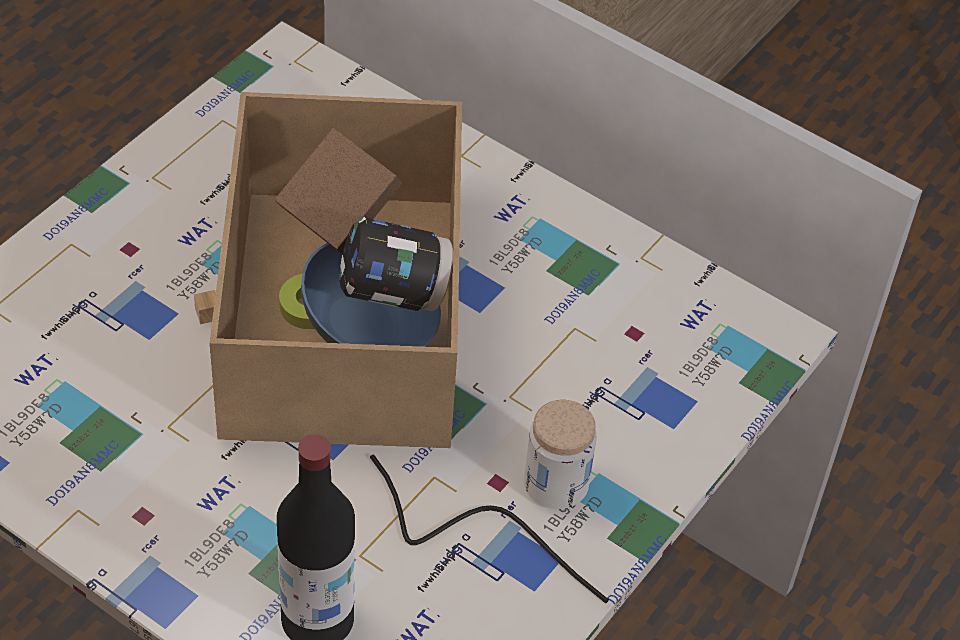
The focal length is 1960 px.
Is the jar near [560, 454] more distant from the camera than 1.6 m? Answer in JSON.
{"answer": true}
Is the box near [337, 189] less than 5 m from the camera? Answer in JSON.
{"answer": true}
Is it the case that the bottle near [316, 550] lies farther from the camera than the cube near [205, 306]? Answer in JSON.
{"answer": false}
